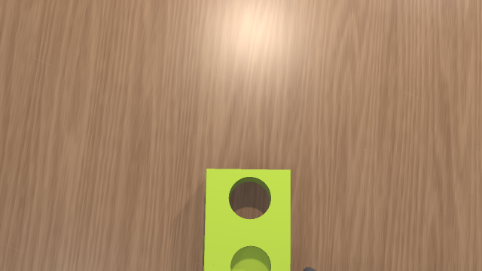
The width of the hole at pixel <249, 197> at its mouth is 4.0 centimeters.
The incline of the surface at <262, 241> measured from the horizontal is 0°.
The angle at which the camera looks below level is 79°.
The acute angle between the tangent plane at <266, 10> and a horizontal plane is 0°.
